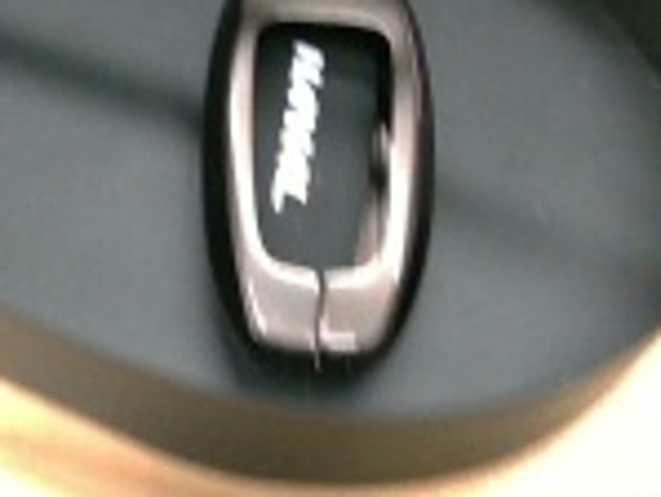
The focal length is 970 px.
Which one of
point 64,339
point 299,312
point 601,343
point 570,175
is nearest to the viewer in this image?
point 64,339

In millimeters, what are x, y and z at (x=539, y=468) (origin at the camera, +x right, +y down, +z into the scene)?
(33, 36, 163)

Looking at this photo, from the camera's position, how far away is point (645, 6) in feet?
0.700

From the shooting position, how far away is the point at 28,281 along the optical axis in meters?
0.168

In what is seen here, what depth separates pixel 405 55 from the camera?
18.0 cm

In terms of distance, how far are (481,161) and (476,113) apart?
13 millimetres

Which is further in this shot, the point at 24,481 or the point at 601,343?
the point at 601,343

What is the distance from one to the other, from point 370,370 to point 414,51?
0.198 feet

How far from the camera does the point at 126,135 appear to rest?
0.188m

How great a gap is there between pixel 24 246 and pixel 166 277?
0.027m

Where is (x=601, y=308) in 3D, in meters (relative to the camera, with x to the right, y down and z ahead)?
(0.048, 0.011, 0.180)

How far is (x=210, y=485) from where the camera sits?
154 mm

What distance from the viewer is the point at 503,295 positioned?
0.586 ft

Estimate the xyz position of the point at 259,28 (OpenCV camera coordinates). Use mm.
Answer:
(-14, -41, 181)

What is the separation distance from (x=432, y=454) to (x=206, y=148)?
6.8cm

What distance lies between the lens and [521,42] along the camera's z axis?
0.705 ft

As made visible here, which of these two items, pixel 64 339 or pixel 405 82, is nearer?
pixel 64 339

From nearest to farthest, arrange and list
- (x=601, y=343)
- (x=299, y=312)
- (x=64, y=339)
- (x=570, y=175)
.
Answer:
(x=64, y=339) < (x=299, y=312) < (x=601, y=343) < (x=570, y=175)

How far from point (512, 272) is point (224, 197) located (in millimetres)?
56

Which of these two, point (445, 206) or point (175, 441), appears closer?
point (175, 441)

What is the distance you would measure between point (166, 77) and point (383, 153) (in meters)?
0.054

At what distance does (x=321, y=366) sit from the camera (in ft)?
0.521

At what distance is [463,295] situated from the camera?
0.582 feet
